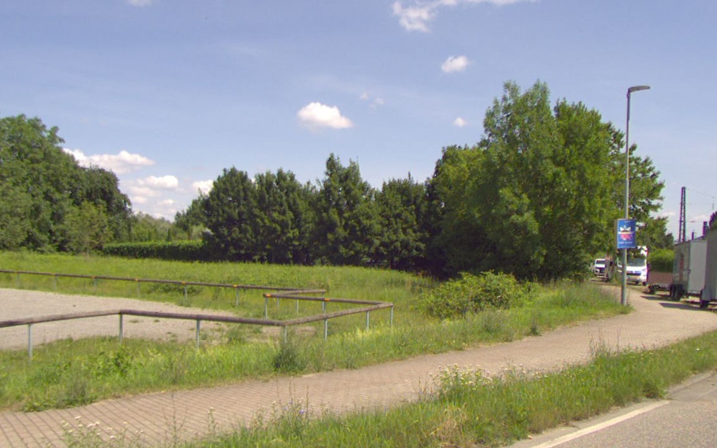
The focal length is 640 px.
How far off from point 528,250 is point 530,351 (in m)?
19.0

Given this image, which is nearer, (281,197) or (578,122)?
(578,122)

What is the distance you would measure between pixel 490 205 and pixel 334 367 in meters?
23.0

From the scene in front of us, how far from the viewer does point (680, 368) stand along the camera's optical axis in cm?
884

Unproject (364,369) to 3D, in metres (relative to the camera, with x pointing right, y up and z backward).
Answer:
(0.09, -2.11, -9.58)

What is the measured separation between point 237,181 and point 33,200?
2723 centimetres

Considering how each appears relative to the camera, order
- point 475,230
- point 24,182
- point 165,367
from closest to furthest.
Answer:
point 165,367 < point 475,230 < point 24,182

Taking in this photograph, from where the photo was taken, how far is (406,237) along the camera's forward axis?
58.2 meters

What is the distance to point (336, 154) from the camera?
188ft

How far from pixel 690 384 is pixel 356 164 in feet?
161

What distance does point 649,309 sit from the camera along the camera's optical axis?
758 inches

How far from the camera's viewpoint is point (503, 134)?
33.0 metres

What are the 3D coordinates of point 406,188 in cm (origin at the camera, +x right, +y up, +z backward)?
(453, 319, -6220)

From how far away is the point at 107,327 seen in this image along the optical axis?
19045 millimetres

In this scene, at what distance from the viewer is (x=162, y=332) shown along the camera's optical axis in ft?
60.8

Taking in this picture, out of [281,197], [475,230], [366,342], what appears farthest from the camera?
[281,197]

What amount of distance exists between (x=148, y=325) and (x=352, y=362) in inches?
474

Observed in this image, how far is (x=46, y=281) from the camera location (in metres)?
36.5

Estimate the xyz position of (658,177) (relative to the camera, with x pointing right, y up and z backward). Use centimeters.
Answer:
(1762, 254, -3966)

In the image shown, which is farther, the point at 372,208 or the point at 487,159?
the point at 372,208

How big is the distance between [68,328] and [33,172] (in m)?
66.3

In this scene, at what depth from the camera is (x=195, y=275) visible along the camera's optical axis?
1432 inches

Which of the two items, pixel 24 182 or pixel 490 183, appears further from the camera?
pixel 24 182
